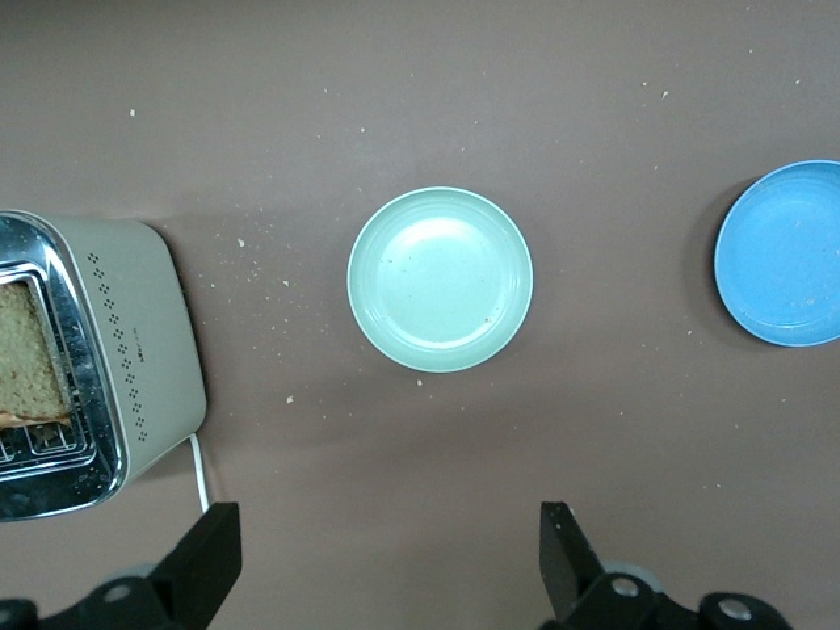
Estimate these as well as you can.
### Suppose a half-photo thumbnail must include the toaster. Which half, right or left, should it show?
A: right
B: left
B

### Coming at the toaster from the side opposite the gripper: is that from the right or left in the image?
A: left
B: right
A

